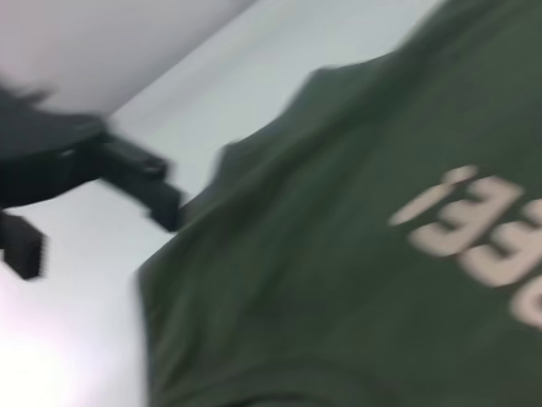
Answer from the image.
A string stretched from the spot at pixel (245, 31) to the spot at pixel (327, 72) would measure 203 millimetres.
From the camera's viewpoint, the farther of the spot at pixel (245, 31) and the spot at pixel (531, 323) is the spot at pixel (245, 31).
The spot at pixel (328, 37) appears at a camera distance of 659 millimetres.
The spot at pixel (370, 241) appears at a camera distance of 425 millimetres.
